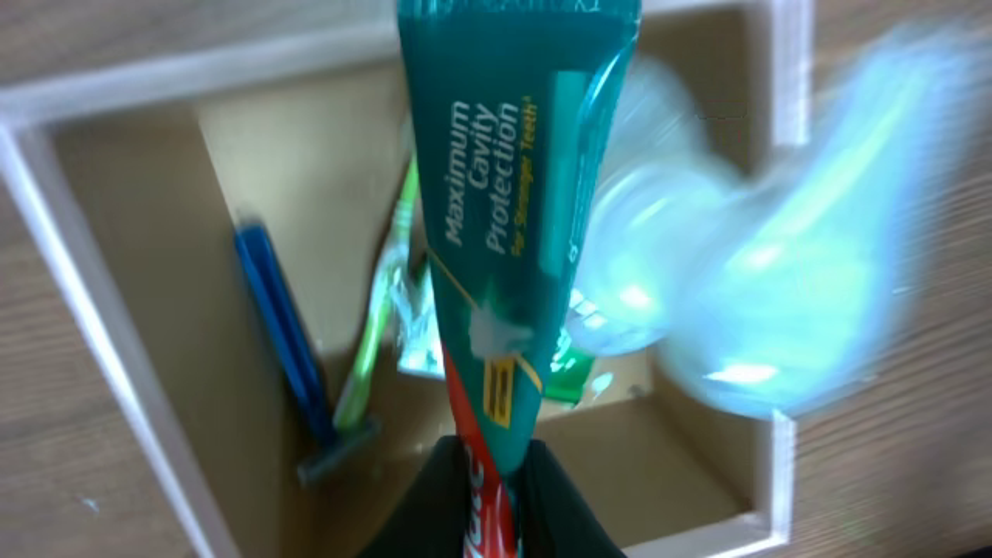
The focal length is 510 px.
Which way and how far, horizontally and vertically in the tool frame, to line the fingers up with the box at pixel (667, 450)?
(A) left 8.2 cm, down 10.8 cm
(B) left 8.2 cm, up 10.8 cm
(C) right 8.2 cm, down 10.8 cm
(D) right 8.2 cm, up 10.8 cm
(C) right 8.2 cm, down 10.8 cm
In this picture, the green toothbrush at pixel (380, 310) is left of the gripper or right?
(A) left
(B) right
(A) left
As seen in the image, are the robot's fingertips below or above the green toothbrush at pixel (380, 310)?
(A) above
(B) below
(B) below
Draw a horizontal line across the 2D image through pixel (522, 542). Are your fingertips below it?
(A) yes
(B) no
(B) no
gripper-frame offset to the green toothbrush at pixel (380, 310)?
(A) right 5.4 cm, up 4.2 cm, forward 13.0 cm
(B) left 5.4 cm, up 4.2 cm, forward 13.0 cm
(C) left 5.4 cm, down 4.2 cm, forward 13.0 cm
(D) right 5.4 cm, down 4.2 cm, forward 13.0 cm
(C) left 5.4 cm, down 4.2 cm, forward 13.0 cm
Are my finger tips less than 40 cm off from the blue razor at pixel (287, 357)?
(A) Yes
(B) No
(A) Yes
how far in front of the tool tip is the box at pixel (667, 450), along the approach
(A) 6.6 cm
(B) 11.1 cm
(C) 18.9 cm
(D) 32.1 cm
(B) 11.1 cm
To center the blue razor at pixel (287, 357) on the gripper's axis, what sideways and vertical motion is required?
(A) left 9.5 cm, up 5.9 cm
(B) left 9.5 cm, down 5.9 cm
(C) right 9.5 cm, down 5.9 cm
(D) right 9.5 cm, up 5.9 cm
(B) left 9.5 cm, down 5.9 cm
